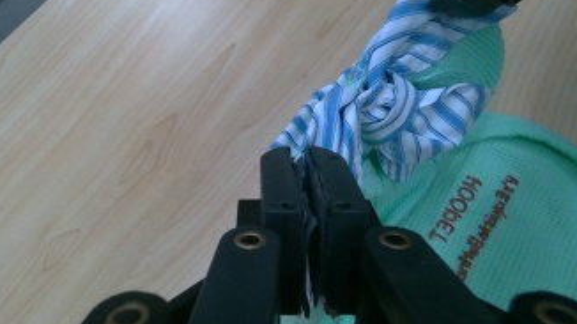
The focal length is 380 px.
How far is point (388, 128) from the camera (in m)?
0.133
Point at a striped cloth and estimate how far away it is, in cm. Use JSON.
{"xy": [369, 114], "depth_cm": 12.9}
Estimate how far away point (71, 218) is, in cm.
24.8
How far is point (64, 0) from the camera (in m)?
0.338
